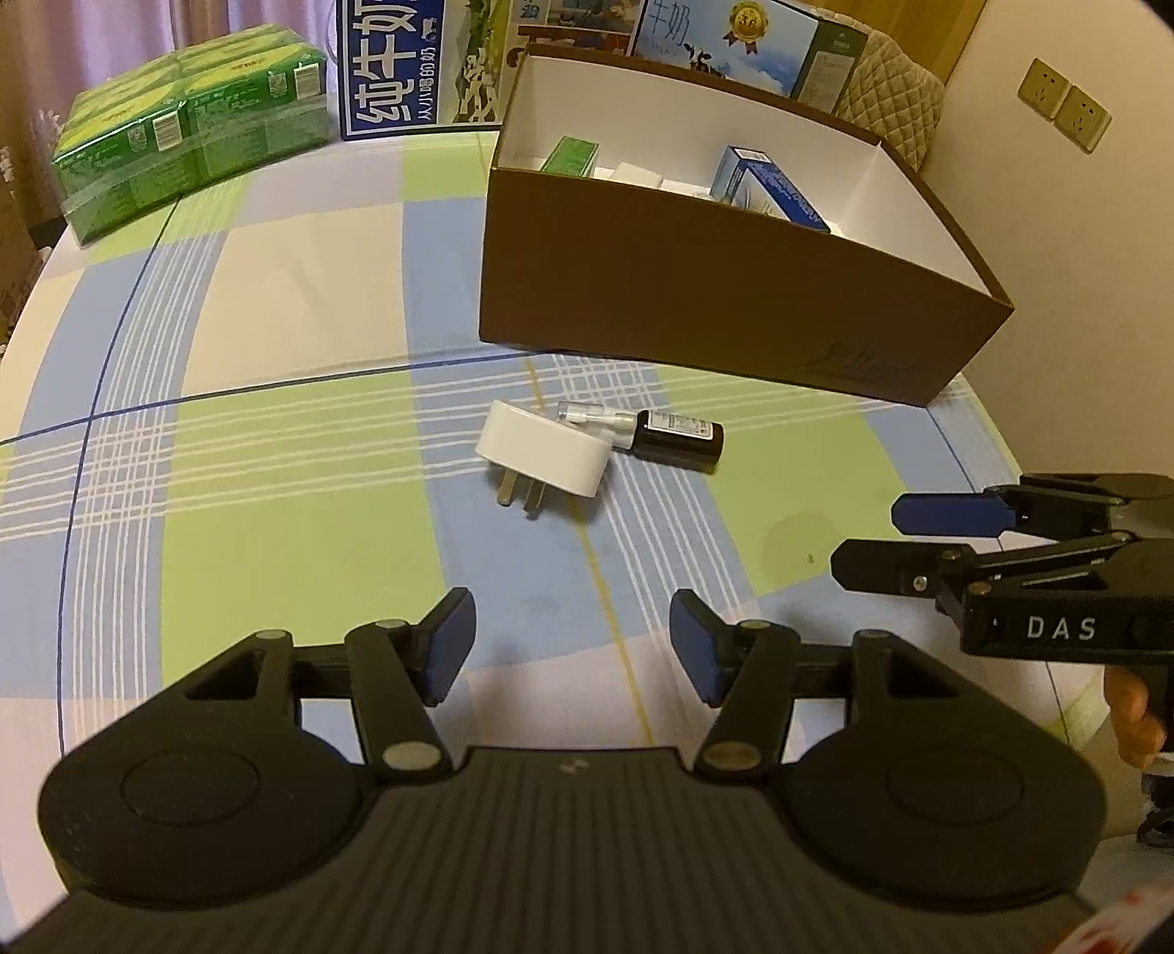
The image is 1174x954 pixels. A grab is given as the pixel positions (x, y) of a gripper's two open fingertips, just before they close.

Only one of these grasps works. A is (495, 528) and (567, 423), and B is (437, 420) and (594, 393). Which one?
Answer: A

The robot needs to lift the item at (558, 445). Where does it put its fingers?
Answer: [[452, 489], [619, 458]]

